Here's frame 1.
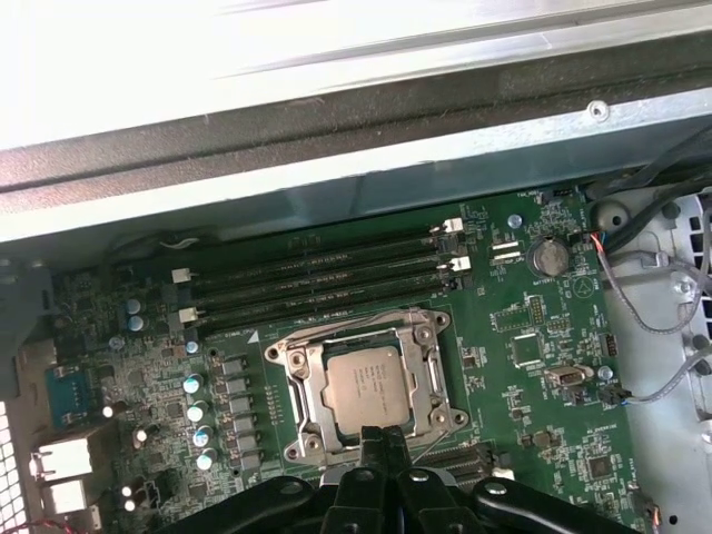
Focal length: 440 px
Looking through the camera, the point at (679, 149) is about 17.7 centimetres away.
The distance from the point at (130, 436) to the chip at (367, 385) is 13.1 centimetres.
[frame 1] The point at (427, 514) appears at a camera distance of 9.1 centimetres.
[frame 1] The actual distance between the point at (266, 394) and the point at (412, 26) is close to 22.8 centimetres.
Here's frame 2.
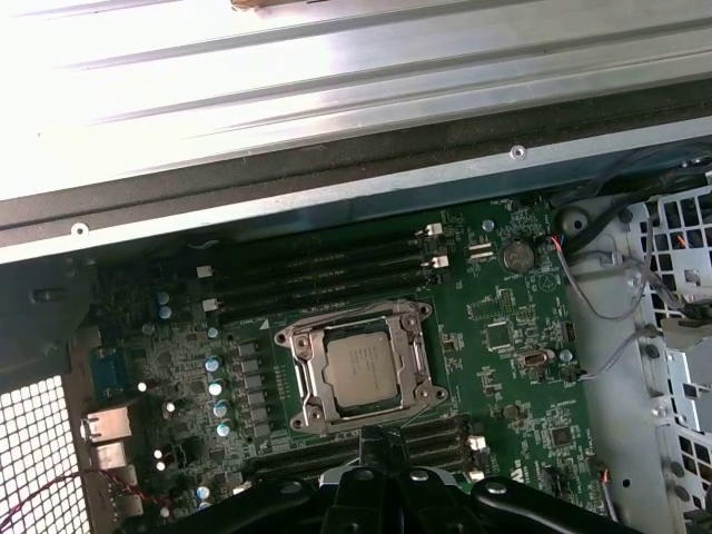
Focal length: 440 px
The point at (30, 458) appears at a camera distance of 20.7 centimetres.
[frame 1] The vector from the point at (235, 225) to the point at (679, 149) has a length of 19.6 centimetres.
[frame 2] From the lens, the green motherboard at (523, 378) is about 28.8 centimetres away.
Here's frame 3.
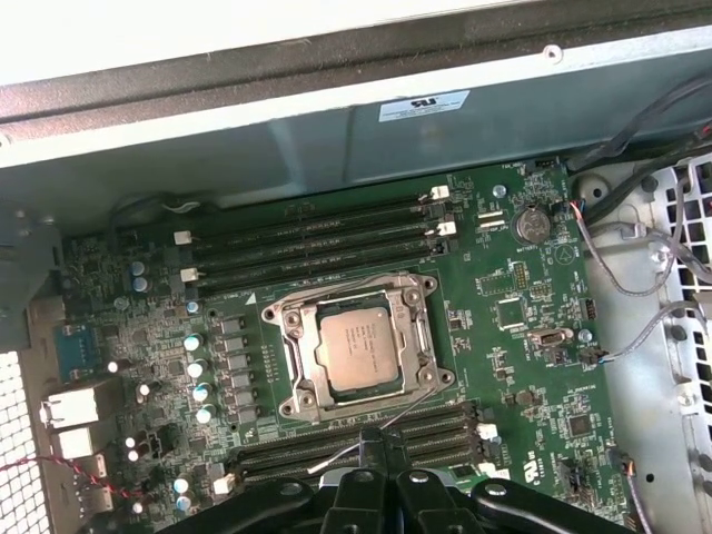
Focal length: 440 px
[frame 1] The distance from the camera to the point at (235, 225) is 21.6 centimetres.
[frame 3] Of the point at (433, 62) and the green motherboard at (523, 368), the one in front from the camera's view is the point at (433, 62).
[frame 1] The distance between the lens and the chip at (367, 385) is 23.3 centimetres.
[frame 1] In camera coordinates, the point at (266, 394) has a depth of 23.8 centimetres.
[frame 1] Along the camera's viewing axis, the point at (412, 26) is 25.8 centimetres out.
